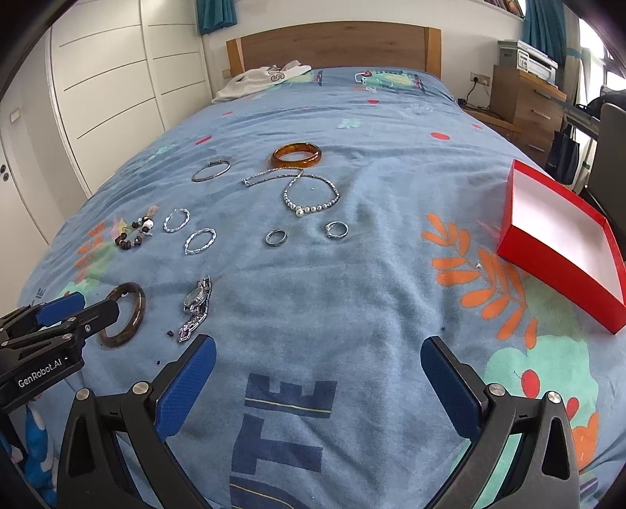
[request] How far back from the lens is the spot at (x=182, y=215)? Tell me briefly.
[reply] In camera coordinates, the spot at (x=182, y=215) has a depth of 27.9 cm.
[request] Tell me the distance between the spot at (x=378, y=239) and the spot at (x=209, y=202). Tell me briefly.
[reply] Going straight from the spot at (x=378, y=239) to the spot at (x=209, y=202) covers 22.0 cm.
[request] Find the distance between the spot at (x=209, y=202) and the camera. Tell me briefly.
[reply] The spot at (x=209, y=202) is at a depth of 28.7 cm.
